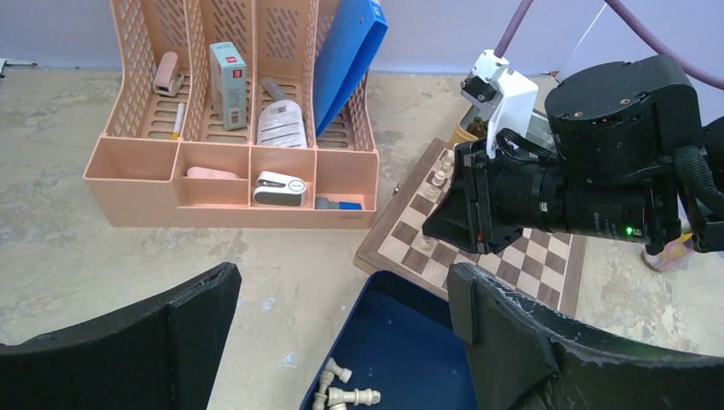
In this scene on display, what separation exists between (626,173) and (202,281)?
9.20 inches

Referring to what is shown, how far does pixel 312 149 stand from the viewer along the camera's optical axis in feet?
1.520

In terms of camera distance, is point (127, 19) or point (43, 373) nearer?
point (43, 373)

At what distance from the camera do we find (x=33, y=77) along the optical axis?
55.3cm

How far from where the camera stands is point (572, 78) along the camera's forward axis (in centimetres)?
22.7

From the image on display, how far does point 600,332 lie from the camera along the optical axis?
0.081 meters

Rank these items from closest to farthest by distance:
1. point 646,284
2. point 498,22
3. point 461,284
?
1. point 461,284
2. point 646,284
3. point 498,22

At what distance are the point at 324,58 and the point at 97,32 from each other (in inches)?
14.37

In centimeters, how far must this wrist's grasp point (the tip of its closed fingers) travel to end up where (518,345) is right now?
7.6

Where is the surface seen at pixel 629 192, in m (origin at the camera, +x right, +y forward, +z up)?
(0.167, 0.231, 0.010)

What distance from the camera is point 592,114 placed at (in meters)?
0.199

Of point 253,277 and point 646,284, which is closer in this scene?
point 253,277

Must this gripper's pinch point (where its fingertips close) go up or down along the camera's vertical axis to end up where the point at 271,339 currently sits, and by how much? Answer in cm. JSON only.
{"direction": "down", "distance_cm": 11.8}

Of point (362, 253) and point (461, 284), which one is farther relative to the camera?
point (362, 253)

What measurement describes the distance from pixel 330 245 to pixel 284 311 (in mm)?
107

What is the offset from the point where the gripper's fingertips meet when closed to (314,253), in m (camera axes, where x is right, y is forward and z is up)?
(-0.061, 0.329, -0.033)

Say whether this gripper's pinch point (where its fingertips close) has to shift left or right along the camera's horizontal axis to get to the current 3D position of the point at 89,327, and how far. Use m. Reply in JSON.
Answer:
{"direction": "left", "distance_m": 0.055}

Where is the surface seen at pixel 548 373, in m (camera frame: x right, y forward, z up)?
(0.036, 0.072, -0.033)

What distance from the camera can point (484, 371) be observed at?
0.111 m

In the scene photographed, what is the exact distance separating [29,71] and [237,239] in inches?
17.52

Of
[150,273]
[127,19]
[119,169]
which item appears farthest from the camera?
[127,19]

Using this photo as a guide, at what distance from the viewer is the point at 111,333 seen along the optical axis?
0.075 m

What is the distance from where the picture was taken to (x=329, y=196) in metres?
0.533

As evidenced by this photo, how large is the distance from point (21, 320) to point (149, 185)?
0.576 feet

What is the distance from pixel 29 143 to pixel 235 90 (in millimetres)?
275

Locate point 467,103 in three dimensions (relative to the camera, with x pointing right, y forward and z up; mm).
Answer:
(210, 770, 220)

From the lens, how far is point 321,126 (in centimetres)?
56.0
